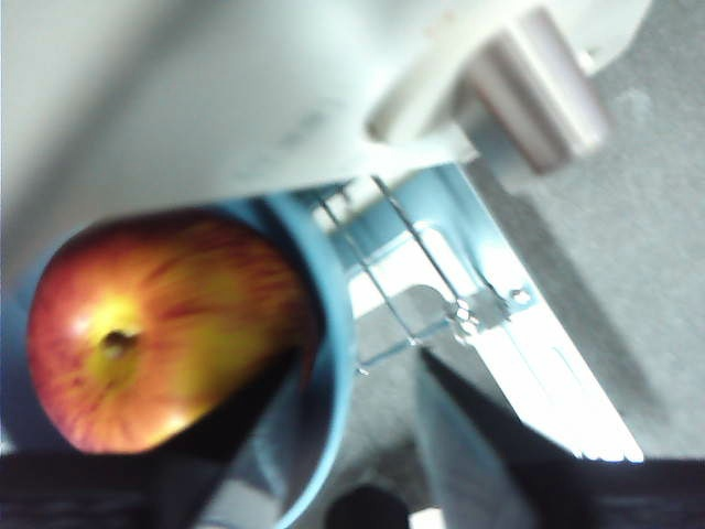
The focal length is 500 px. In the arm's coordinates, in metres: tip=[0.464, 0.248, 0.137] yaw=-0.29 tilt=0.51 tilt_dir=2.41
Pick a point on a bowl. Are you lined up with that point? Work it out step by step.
Bowl: at (331, 332)
Where the gripper would land: (360, 358)
Offset right in the picture ≈ -0.004 m
Offset up in the picture ≈ 0.009 m
Picture right, in the arm's axes = (cos(yaw), sin(yaw)) = (cos(-0.29), sin(-0.29)) = (0.958, -0.286)
Picture up, in the arm's axes = (-sin(yaw), cos(yaw)) = (0.286, 0.958)
Move = offset right × picture right + offset up × picture up = -0.004 × (0.958, -0.286) + 0.009 × (0.286, 0.958) = (-0.001, 0.010) m
Target = tip + move = (0.464, 0.248) + (-0.001, 0.010) = (0.463, 0.258) m
Length of the move = √((-0.001)² + 0.010²) = 0.010 m
Lined up (within 0.02 m)? 0.010 < 0.02, so yes
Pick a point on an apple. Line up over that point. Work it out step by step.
Apple: at (154, 332)
Where the gripper would land: (360, 358)
Offset right in the picture ≈ -0.034 m
Offset up in the picture ≈ 0.012 m
Picture right, in the arm's axes = (cos(yaw), sin(yaw)) = (cos(-0.29), sin(-0.29)) = (0.958, -0.286)
Picture up, in the arm's axes = (-sin(yaw), cos(yaw)) = (0.286, 0.958)
Move = offset right × picture right + offset up × picture up = -0.034 × (0.958, -0.286) + 0.012 × (0.286, 0.958) = (-0.029, 0.021) m
Target = tip + move = (0.464, 0.248) + (-0.029, 0.021) = (0.435, 0.269) m
Length of the move = √((-0.029)² + 0.021²) = 0.036 m
Lined up before moving (within 0.02 m)? 0.036 ≥ 0.02, so no
